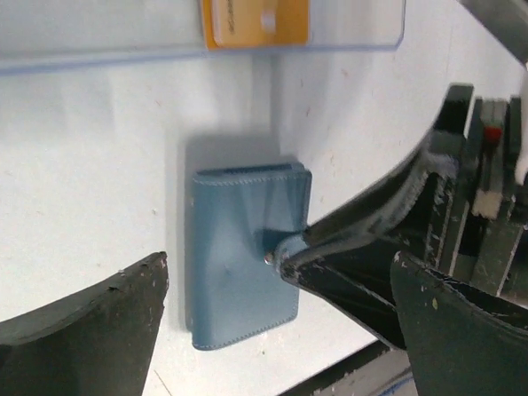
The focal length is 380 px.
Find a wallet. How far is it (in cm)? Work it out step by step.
Position in the image: (249, 215)
Endpoints: (240, 341), (253, 167)
Apparent size = √((253 − 240)² + (341 − 167)²) = 174 px
Physical size ≈ 10.6 cm
Distance from the camera = focal length × physical size ÷ apparent size = 380 × 10.6 ÷ 174 = 23.1 cm
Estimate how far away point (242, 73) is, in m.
0.201
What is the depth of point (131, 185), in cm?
18.4
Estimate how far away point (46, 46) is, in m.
0.147
